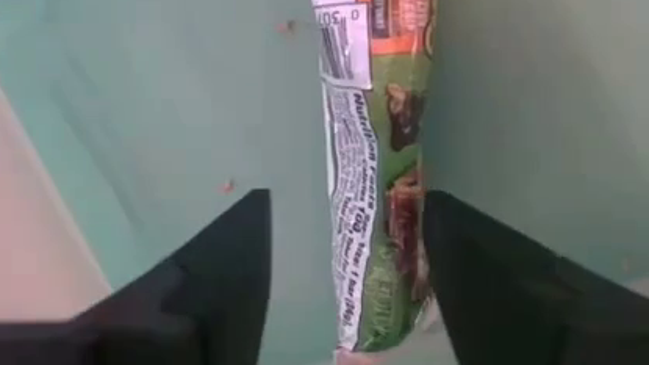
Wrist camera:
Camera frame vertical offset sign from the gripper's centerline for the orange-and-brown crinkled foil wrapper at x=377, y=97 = up
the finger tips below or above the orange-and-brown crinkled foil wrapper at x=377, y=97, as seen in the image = below
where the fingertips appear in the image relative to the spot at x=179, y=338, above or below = above
